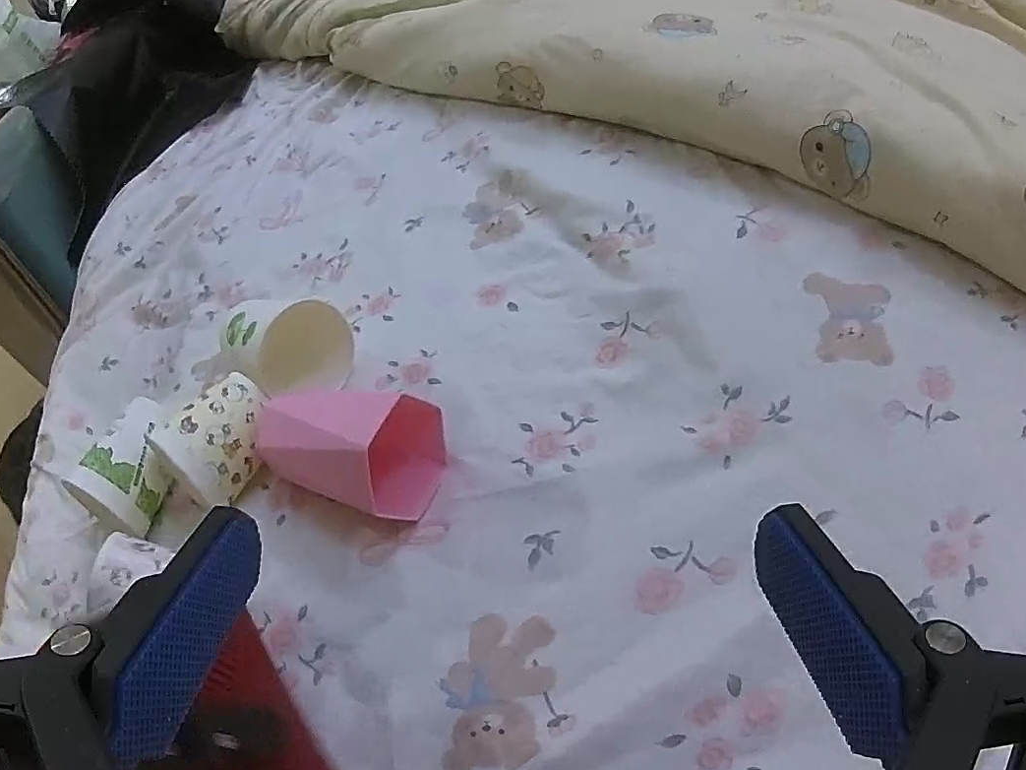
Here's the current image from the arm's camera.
Which object lies further away from the lens, the pink faceted tumbler near 365,453 or the yellow bear-print duvet near 876,30?
[a] the yellow bear-print duvet
[b] the pink faceted tumbler
-> a
I'd like to know the width of the pink faceted tumbler near 365,453.
[a] 0.058 m
[b] 0.032 m
-> a
Estimate depth: the floral sheet near 631,374.
[a] 0.160 m
[b] 0.333 m
-> b
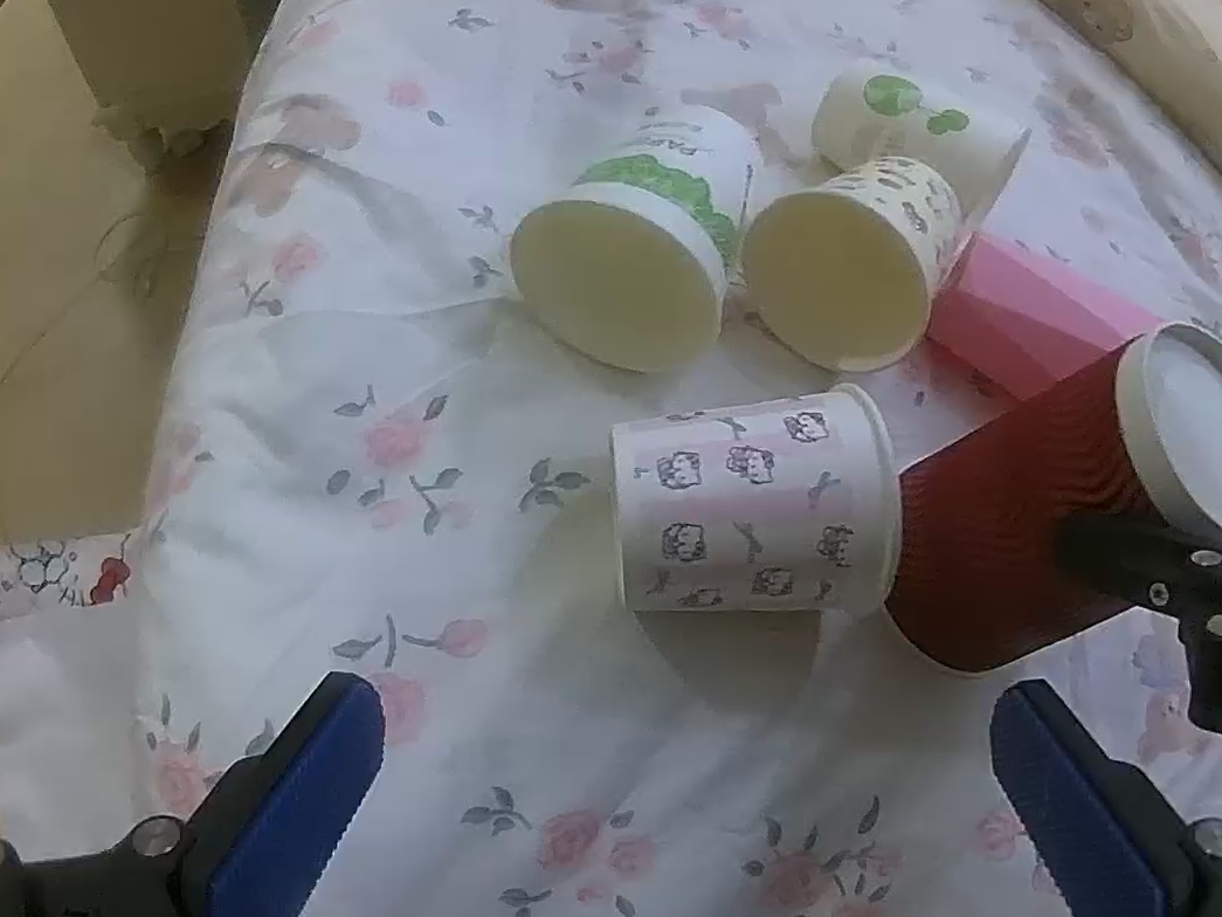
I'd like to know the width of the Hello Kitty cup near 752,517.
[a] 0.074 m
[b] 0.013 m
[c] 0.042 m
[d] 0.023 m
-> a
Estimate depth: the Hello Kitty cup near 752,517.
[a] 0.122 m
[b] 0.182 m
[c] 0.271 m
-> b
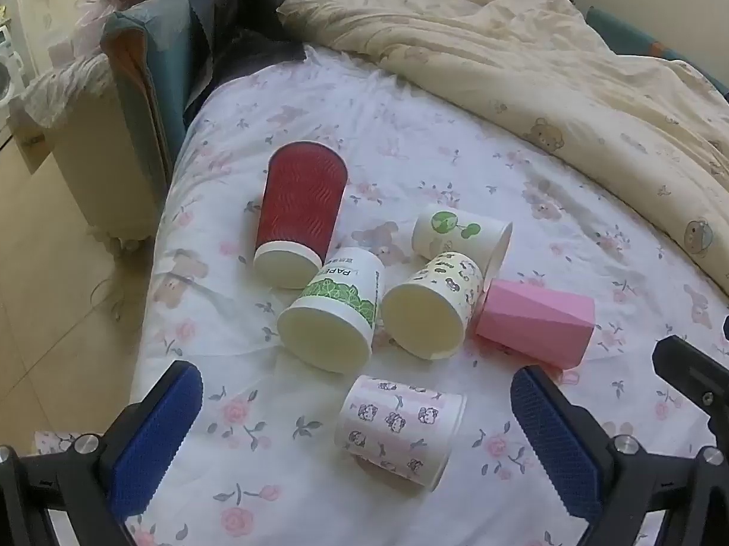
Estimate depth: the blue chair near 157,59.
[a] 0.626 m
[b] 0.369 m
[c] 0.218 m
-> b
